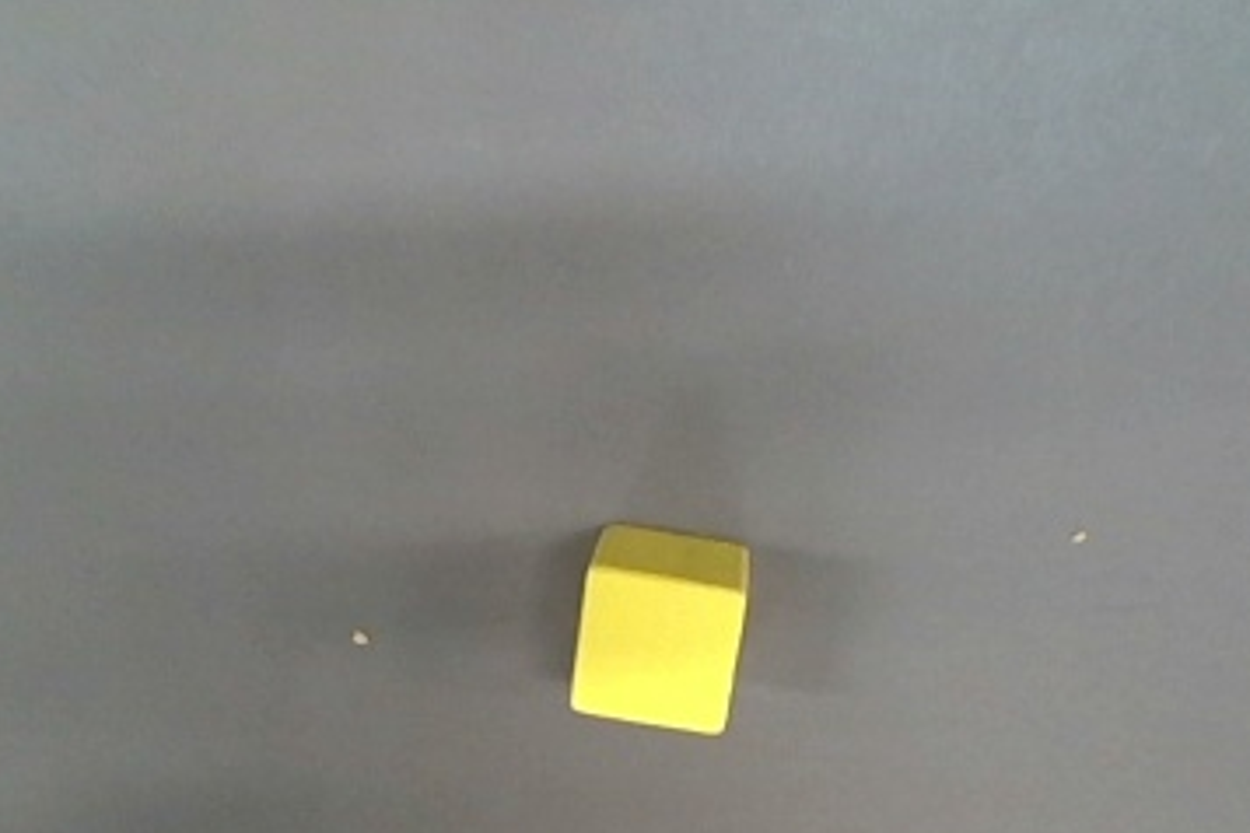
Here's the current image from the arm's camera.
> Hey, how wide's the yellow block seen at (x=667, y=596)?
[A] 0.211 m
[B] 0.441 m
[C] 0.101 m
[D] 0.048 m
[D]
